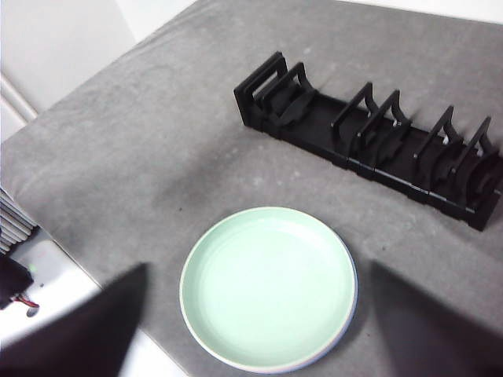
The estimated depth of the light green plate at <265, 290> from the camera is 0.44 m.
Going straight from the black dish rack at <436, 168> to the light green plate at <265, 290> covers 0.28 m.
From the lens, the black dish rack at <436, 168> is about 0.47 m away.
